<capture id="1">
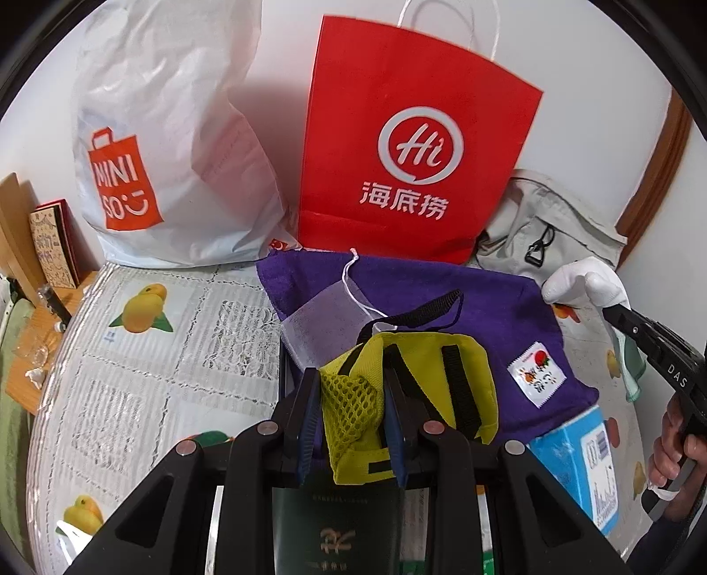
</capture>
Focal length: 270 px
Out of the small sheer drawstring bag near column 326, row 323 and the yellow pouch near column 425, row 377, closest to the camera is the yellow pouch.
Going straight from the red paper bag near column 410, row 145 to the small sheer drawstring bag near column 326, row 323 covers 18.7 centimeters.
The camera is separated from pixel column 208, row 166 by 17.1 centimeters.
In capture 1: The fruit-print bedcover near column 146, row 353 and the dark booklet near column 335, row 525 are 21.9 centimeters apart.
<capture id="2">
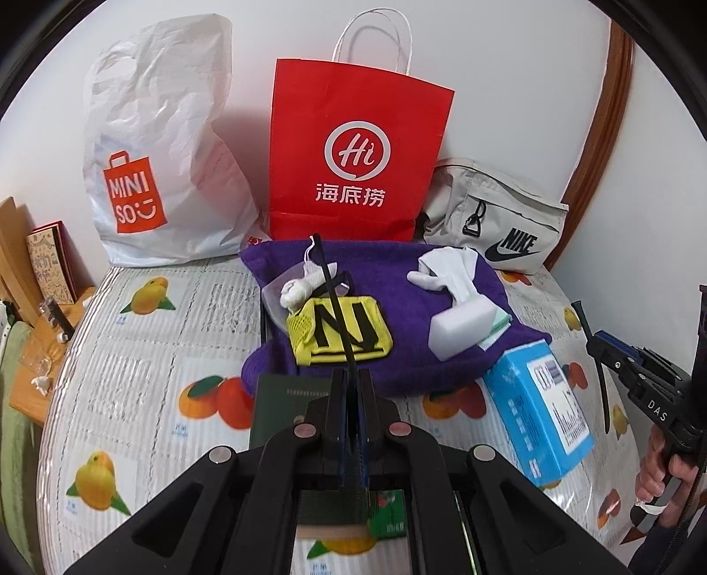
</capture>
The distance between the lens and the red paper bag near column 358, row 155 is 31.1 centimeters.
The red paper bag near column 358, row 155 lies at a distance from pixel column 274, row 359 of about 26.5 centimeters.
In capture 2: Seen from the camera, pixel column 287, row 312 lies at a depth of 28.1 centimeters.
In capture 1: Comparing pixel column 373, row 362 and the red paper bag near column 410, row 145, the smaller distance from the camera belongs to pixel column 373, row 362.
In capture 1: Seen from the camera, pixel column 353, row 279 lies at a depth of 28.1 centimeters.
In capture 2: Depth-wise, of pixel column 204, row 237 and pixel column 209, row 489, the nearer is pixel column 209, row 489.
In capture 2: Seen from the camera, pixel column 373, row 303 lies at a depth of 29.2 centimeters.
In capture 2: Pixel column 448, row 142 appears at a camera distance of 41.7 centimeters.
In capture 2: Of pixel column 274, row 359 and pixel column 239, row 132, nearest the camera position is pixel column 274, row 359.
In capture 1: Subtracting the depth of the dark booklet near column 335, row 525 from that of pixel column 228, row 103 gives 4.7 centimeters.
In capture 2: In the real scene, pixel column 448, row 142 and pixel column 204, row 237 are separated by 44.7 centimeters, point to point.
